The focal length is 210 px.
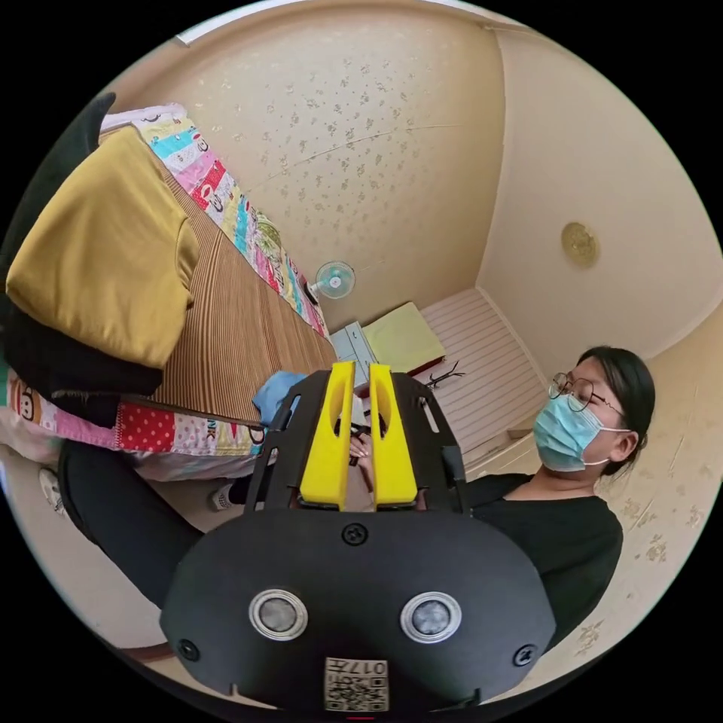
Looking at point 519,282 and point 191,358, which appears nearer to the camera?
point 191,358

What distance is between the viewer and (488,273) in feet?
10.836

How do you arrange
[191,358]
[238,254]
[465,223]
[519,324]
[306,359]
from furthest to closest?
1. [519,324]
2. [465,223]
3. [306,359]
4. [238,254]
5. [191,358]

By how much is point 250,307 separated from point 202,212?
23.07 inches

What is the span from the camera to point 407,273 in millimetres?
3024

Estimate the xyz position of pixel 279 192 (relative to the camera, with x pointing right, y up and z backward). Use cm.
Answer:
(-77.7, 161.0, -143.4)

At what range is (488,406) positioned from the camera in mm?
3239

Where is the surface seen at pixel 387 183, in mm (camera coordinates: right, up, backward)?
(238, 1926, -1687)

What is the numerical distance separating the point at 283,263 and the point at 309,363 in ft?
3.698

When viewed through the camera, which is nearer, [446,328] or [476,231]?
[476,231]

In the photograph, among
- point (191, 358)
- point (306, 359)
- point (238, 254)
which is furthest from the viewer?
point (306, 359)

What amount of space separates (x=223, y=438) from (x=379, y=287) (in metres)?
3.076

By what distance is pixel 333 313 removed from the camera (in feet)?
10.799

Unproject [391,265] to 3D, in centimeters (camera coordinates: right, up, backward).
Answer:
(37.9, 148.0, -279.4)

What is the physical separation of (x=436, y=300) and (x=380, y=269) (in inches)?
66.29

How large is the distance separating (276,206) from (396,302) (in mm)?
2502

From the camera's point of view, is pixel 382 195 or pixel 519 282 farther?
pixel 519 282

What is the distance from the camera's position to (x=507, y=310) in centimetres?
338.2

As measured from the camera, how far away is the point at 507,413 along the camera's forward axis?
3157 mm

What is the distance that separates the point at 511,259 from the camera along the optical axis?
100.05 inches

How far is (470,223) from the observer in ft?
7.880

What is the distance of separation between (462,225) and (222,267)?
3059 mm

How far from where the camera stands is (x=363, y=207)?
1884 millimetres
